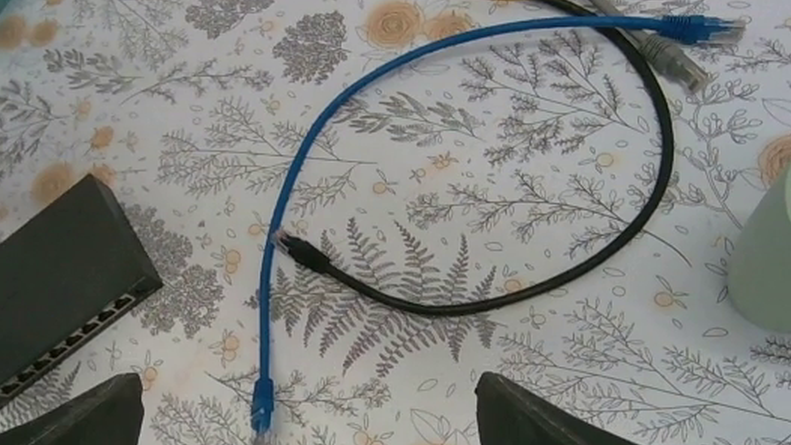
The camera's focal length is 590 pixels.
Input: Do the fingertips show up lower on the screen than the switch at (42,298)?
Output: Yes.
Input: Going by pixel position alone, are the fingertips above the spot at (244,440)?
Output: Yes.
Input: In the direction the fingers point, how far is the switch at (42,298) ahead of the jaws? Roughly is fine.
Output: It's 188 millimetres.
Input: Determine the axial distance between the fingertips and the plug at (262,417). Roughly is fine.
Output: 90 millimetres.
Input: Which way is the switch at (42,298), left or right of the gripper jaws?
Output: Left!
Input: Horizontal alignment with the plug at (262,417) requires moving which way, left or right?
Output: I'd say left.
